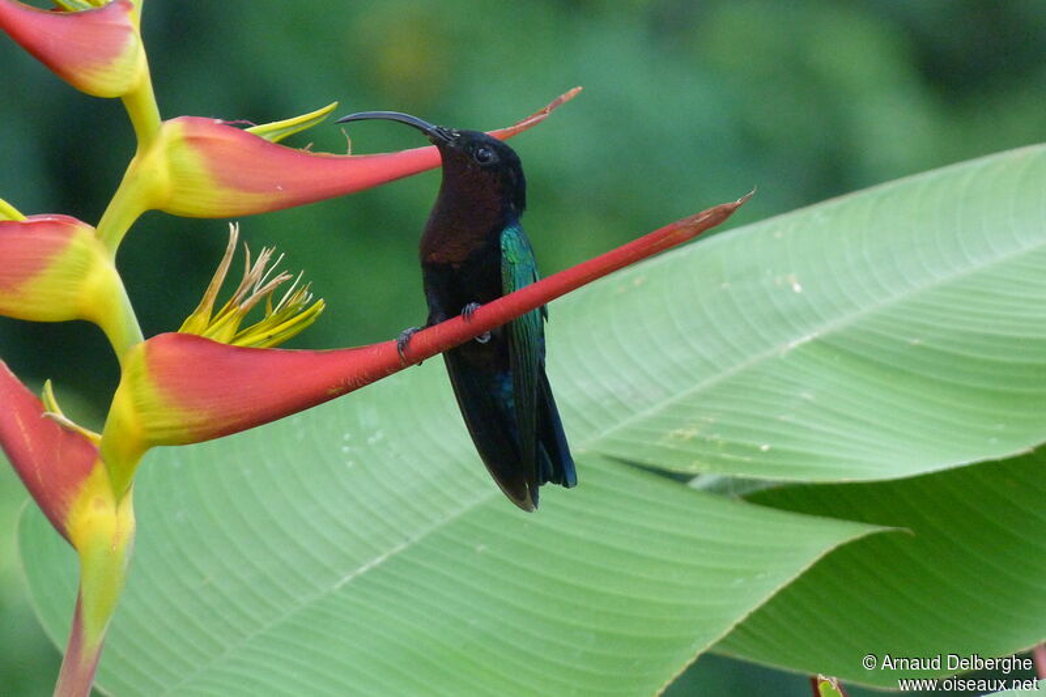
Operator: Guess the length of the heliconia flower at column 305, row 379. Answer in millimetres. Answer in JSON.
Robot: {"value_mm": 143}
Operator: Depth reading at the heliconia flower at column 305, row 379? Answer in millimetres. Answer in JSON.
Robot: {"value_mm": 375}
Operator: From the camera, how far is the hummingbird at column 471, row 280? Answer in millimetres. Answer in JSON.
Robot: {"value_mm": 468}
